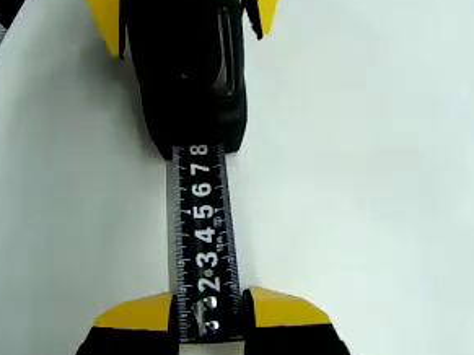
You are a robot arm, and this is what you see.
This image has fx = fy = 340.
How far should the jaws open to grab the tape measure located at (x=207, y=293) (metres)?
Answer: The tape measure located at (x=207, y=293): about 0.024 metres.
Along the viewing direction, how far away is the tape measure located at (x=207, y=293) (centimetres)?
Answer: Maybe 11.7 centimetres.
